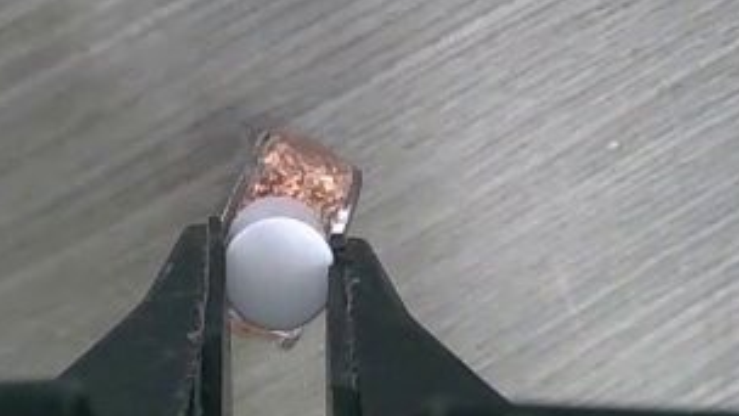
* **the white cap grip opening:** 14 millimetres
